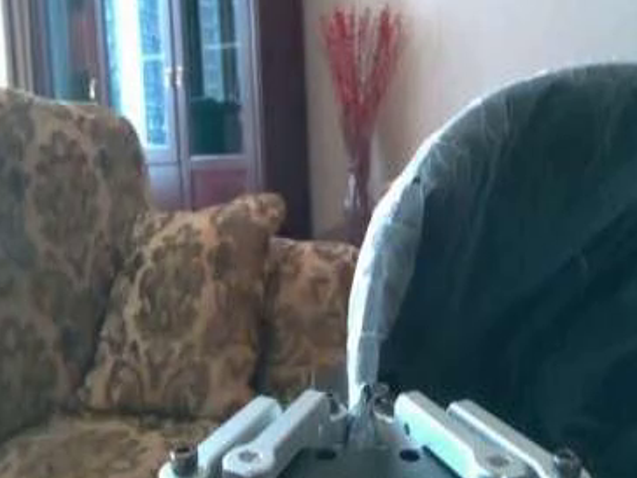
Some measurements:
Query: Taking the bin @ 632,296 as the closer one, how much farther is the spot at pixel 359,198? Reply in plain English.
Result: Around 2.31 m, I think.
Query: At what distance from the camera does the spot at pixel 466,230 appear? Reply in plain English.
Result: Approximately 0.23 m.
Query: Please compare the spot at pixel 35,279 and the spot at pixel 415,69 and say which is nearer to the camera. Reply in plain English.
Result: The spot at pixel 35,279 sits closer.
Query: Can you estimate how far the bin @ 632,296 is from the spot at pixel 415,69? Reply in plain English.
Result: approx 2.44 m
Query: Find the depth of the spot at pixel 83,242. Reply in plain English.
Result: 1.37 m or so.
